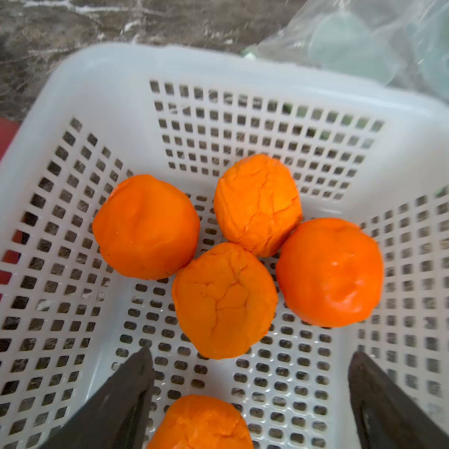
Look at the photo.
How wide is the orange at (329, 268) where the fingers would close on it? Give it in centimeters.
Approx. 6.7 cm.
